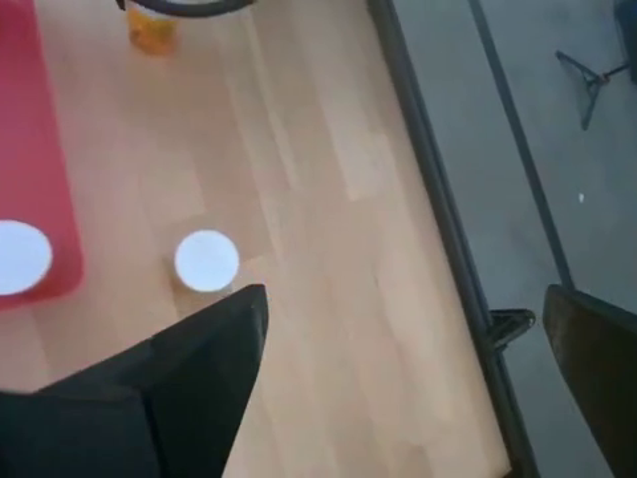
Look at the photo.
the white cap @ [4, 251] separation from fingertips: 26.7 cm
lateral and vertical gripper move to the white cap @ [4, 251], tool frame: left by 22.3 cm, then down by 4.2 cm
